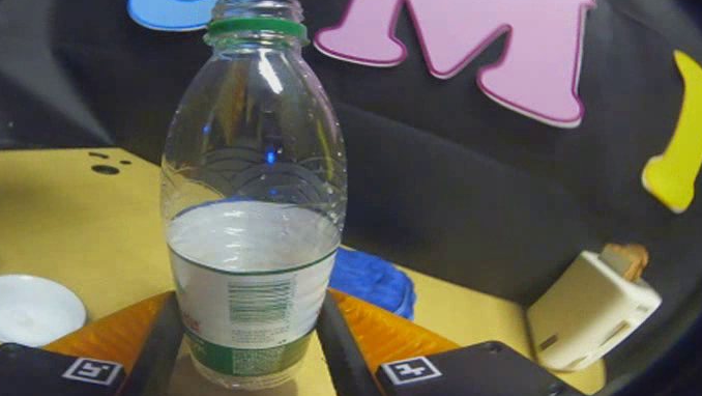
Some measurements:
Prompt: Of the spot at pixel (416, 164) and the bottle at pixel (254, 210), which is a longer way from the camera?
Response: The spot at pixel (416, 164).

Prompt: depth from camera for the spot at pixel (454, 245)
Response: Estimated at 0.491 m.

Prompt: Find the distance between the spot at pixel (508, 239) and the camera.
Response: Depth: 0.466 m.

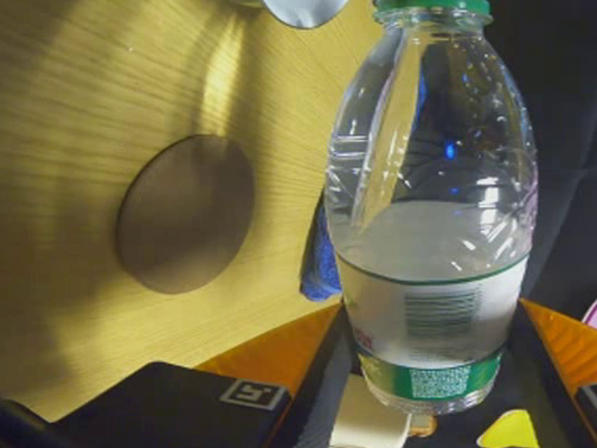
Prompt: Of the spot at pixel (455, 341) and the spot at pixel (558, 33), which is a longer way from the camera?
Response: The spot at pixel (558, 33).

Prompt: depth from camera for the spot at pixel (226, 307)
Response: Estimated at 0.245 m.

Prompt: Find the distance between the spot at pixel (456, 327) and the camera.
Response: Depth: 0.100 m.

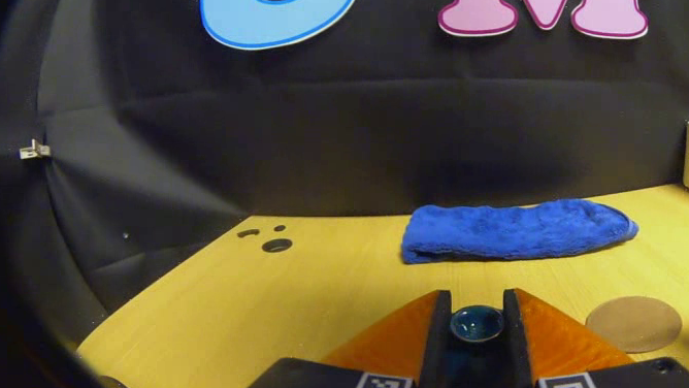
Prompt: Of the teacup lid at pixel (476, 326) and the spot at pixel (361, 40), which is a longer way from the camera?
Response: The spot at pixel (361, 40).

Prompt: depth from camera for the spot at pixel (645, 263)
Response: Estimated at 0.282 m.

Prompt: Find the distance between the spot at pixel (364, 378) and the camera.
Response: Depth: 0.082 m.

